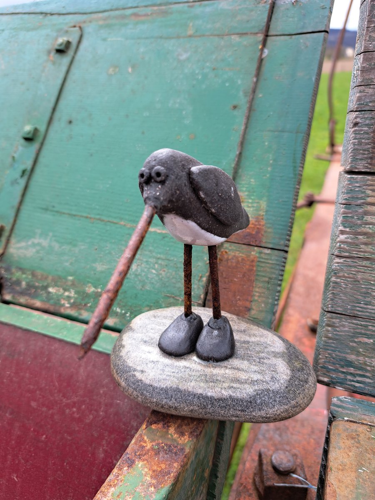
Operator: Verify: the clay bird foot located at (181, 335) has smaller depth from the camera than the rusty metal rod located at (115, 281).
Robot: No.
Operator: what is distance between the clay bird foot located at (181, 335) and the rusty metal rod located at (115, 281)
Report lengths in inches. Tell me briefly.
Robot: 3.2 inches or so.
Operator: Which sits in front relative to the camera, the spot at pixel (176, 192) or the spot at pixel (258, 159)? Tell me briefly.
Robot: Looks like the spot at pixel (176, 192).
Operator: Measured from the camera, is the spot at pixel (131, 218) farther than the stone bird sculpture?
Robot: Yes.
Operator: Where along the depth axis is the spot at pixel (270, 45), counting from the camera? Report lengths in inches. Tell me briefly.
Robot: Close to 17.6 inches.
